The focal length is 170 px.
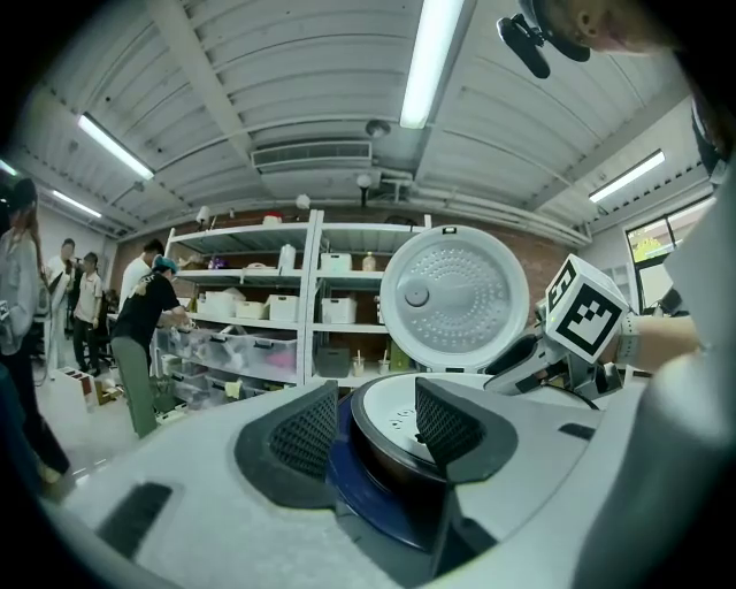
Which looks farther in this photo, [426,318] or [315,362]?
[315,362]

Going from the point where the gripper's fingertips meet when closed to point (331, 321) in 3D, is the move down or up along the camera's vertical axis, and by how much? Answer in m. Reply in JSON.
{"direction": "down", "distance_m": 0.166}

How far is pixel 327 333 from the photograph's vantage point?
1777mm

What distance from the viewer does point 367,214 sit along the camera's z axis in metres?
2.090

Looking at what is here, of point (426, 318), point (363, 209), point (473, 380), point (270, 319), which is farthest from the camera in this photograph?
point (363, 209)

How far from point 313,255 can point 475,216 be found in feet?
6.904

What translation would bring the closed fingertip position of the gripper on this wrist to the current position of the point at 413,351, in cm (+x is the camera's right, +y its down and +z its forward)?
(5.9, 4.3, 17.4)

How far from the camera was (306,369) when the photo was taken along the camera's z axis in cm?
121.8

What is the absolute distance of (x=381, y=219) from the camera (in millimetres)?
2090

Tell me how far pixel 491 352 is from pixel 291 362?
1.325 metres

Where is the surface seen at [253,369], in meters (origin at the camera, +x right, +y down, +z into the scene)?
(-0.959, 0.598, 1.159)

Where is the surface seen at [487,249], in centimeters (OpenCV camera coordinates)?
(21.1, -8.6, 28.7)

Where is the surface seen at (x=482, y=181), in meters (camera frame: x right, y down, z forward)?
(1.432, -1.510, 1.847)

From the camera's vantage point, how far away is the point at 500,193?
6.584 feet

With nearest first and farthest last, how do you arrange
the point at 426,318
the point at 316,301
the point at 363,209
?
the point at 426,318 < the point at 316,301 < the point at 363,209

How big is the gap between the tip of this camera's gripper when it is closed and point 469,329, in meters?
0.230

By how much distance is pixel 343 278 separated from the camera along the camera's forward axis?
142.2 centimetres

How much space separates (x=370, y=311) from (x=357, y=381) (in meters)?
0.792

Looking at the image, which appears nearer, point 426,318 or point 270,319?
point 426,318

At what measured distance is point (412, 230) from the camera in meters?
1.387

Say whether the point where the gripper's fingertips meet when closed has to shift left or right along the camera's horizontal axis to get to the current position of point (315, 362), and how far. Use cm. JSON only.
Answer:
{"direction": "left", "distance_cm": 47.9}

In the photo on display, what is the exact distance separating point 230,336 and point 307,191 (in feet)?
5.741

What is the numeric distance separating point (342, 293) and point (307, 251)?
26.99 inches

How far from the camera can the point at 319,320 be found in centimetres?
146.7

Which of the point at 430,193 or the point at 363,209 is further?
the point at 363,209

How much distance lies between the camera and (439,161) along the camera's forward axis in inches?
65.47

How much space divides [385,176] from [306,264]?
4.354 feet
